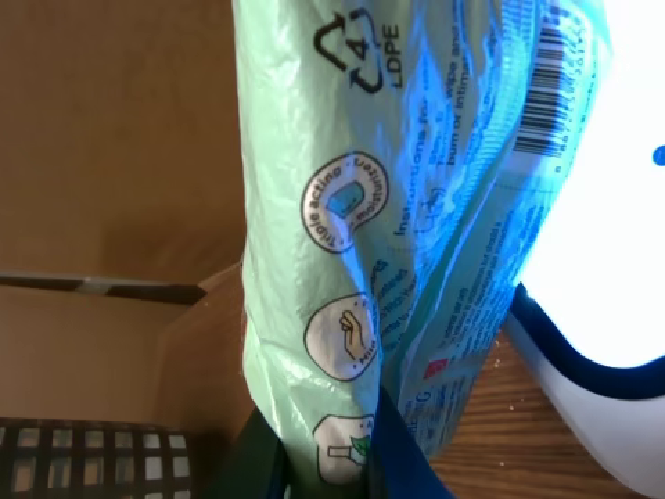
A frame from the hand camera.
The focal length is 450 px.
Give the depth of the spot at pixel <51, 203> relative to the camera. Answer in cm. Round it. About 38 cm.
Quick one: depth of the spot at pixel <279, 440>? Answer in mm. About 69 mm.
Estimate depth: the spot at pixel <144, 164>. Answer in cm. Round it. About 32 cm.
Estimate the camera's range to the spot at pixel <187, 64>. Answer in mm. About 221 mm.
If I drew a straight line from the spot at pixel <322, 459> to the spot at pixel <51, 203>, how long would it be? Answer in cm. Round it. About 41 cm.
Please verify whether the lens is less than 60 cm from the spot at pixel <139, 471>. Yes.
